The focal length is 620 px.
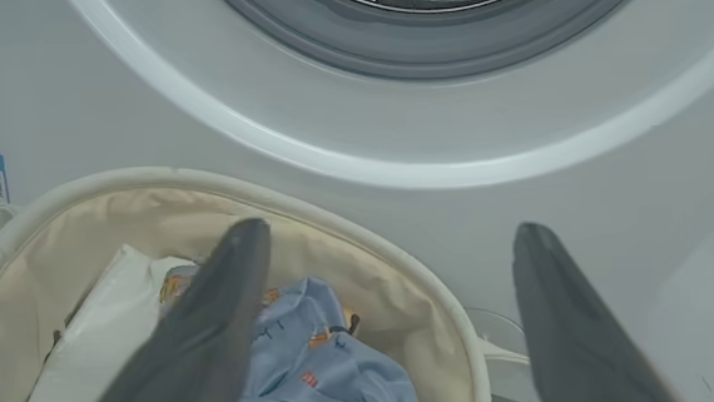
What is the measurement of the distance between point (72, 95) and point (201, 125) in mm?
91

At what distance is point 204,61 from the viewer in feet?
1.393

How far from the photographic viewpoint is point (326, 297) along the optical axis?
0.421 meters

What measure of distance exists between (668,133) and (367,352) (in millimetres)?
230

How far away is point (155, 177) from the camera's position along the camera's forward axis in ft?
1.445

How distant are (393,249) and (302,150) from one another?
9.7 centimetres

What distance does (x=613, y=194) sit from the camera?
1.357 ft

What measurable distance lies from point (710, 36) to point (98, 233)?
416 millimetres

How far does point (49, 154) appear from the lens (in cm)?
48.0

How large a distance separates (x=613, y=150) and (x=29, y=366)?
0.394 meters

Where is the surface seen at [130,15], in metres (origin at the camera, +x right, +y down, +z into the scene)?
(-0.147, -0.121, 0.409)

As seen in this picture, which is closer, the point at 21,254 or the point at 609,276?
the point at 21,254

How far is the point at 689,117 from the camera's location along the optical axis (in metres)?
0.365

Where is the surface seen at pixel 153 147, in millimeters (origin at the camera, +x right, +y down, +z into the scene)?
(-146, -38, 457)

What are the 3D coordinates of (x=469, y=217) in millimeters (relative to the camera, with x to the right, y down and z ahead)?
(81, 13, 447)

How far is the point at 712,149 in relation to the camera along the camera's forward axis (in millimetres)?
378

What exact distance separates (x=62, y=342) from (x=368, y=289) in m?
0.213

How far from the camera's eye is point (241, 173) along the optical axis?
460 mm

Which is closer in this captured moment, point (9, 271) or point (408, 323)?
point (9, 271)

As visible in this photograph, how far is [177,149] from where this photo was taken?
17.90 inches
